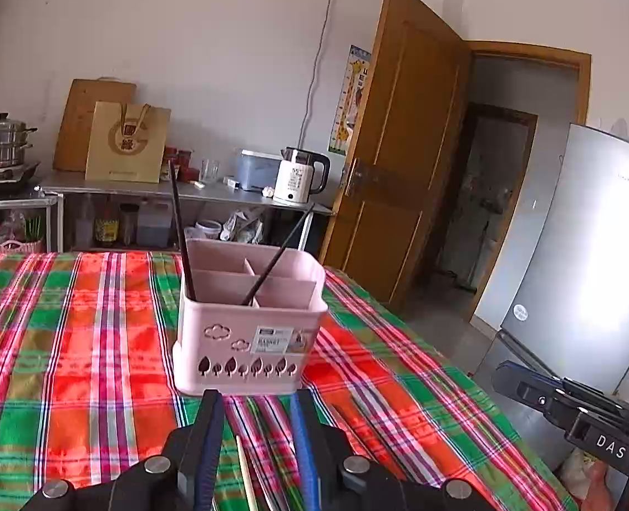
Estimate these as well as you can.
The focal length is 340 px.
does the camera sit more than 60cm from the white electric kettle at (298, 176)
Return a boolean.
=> True
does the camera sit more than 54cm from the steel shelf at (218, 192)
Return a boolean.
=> True
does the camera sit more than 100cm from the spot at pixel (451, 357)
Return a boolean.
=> True
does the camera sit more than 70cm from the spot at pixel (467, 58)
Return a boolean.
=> True
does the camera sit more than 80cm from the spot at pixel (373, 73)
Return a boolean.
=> True
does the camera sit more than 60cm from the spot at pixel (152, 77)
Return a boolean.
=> True
